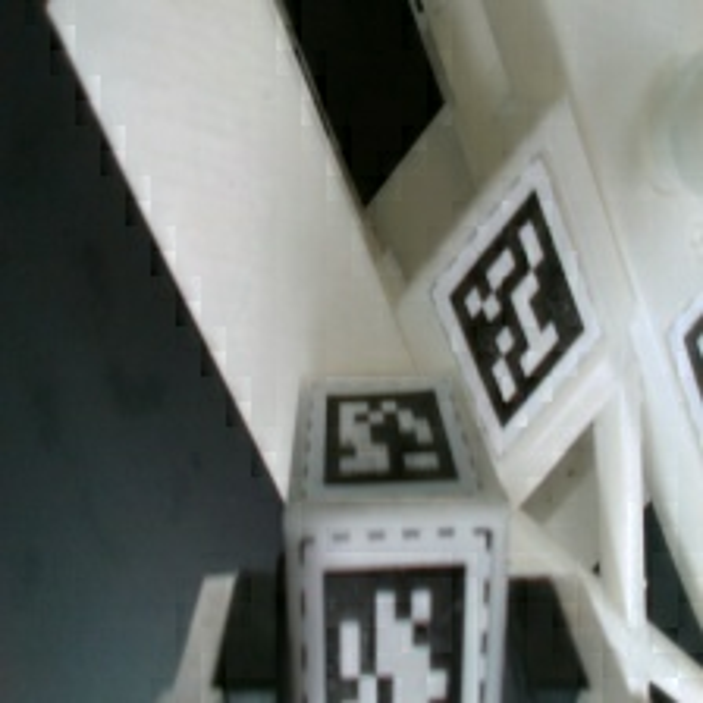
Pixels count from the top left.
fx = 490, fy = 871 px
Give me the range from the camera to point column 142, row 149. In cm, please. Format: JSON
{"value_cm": 9.9}
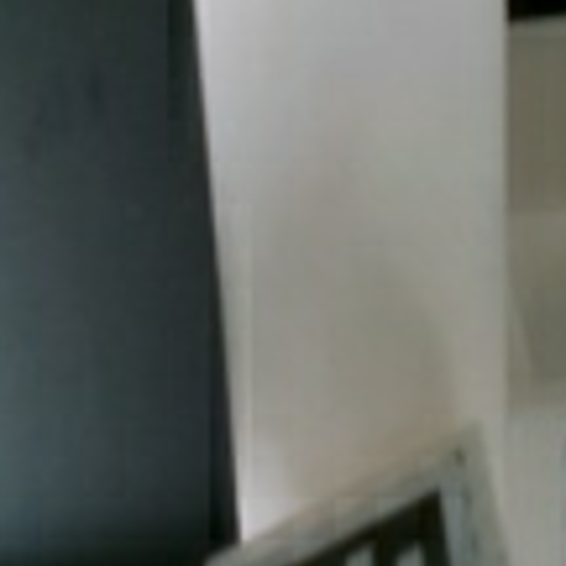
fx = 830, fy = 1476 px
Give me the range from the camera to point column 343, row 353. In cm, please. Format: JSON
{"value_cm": 9.8}
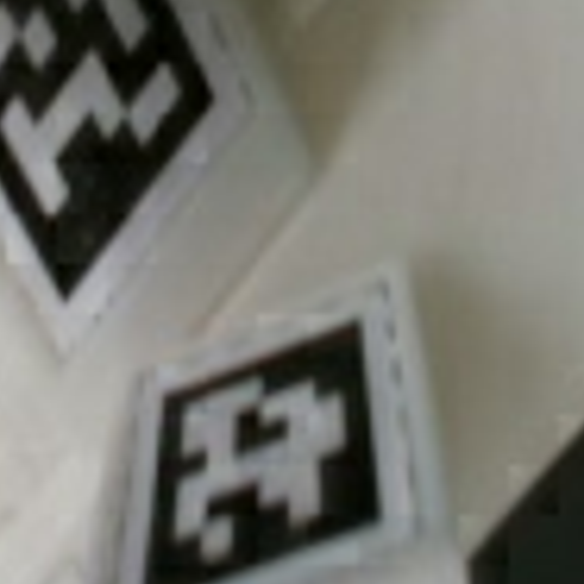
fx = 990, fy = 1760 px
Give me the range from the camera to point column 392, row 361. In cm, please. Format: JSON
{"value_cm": 8.8}
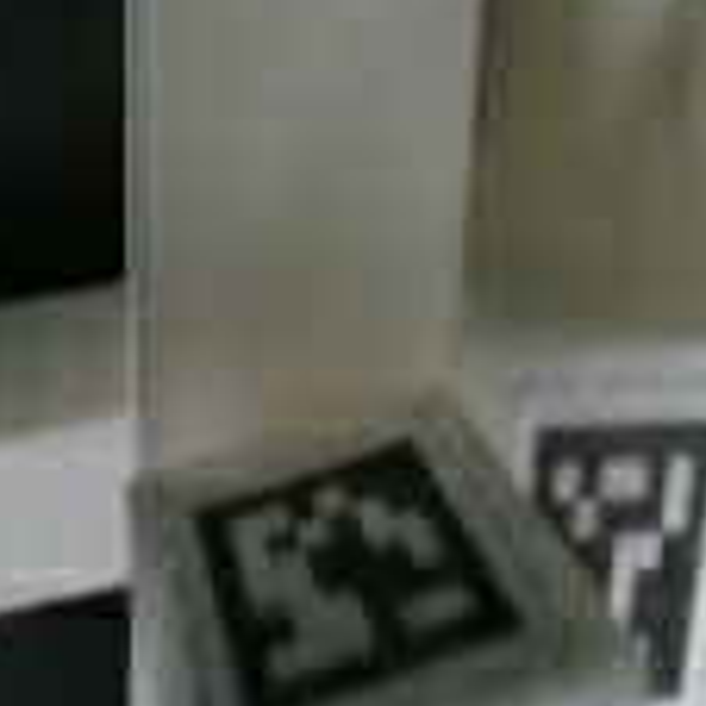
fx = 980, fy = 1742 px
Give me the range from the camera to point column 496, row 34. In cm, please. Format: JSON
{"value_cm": 19.0}
